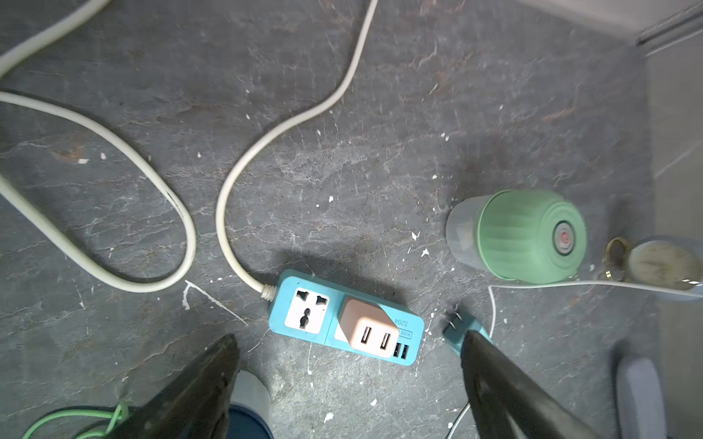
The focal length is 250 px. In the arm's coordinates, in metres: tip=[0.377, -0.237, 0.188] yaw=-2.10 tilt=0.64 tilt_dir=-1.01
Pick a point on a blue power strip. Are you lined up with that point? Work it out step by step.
Blue power strip: at (294, 281)
Going straight down, the gripper lands at: (301, 281)
Error right in the picture ≈ -0.007 m
Error up in the picture ≈ 0.000 m
Picture right, in the arm's axes = (cos(yaw), sin(yaw)) = (cos(-2.10), sin(-2.10)) = (-0.505, -0.863)
Picture up, in the arm's axes = (-sin(yaw), cos(yaw)) = (0.863, -0.505)
Move = error right * picture right + error up * picture up = -0.007 * (-0.505, -0.863) + 0.000 * (0.863, -0.505) = (0.004, 0.006) m
Goal = tip + move = (0.377, -0.237) + (0.004, 0.006) = (0.381, -0.231) m
Length of the move = sqrt(0.004^2 + 0.006^2) = 0.007 m
Lined up (within 0.02 m)? 0.007 < 0.02, so yes
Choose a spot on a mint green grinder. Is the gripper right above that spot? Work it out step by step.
Mint green grinder: at (516, 233)
Going straight down, the gripper lands at: (301, 281)
Error right in the picture ≈ 0.183 m
Error up in the picture ≈ 0.040 m
Picture right, in the arm's axes = (cos(yaw), sin(yaw)) = (cos(-2.10), sin(-2.10)) = (-0.505, -0.863)
Picture up, in the arm's axes = (-sin(yaw), cos(yaw)) = (0.863, -0.505)
Move = error right * picture right + error up * picture up = 0.183 * (-0.505, -0.863) + 0.040 * (0.863, -0.505) = (-0.058, -0.178) m
Goal = tip + move = (0.377, -0.237) + (-0.058, -0.178) = (0.319, -0.415) m
Length of the move = sqrt((-0.058)^2 + (-0.178)^2) = 0.187 m
Lined up (within 0.02 m)? 0.187 >= 0.02, so no
